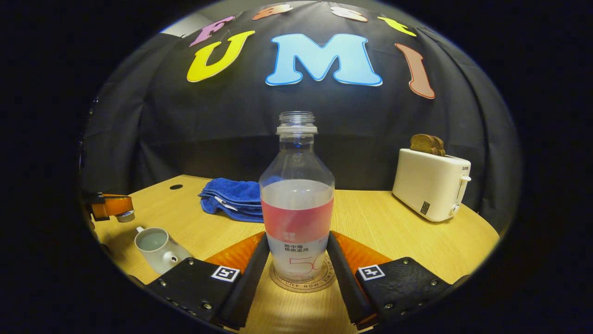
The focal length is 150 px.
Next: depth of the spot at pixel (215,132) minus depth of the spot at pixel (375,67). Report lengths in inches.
~5.9 inches
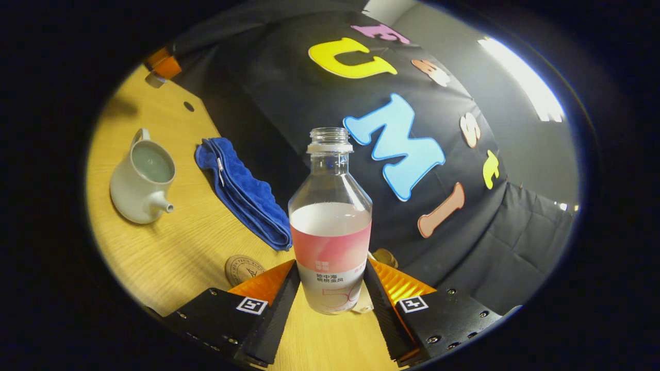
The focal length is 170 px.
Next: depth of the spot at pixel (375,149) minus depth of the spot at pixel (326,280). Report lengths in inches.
~15.9 inches
